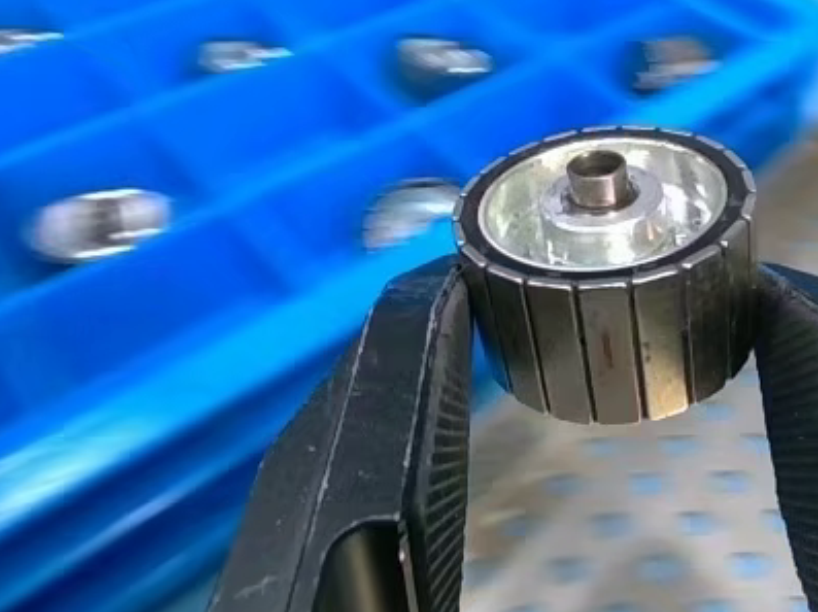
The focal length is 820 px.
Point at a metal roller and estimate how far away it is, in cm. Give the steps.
Position in the image: (604, 270)
Opposite edges: (463, 280), (754, 272)
Apparent size = sqrt((754 - 463)**2 + (280 - 272)**2) = 291 px
True size ~ 3.2 cm
Distance from the camera = focal length * true size / apparent size = 820 * 3.2 / 291 = 9.0 cm
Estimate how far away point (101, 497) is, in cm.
13.2
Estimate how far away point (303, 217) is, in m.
0.21
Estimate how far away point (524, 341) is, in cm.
9.0
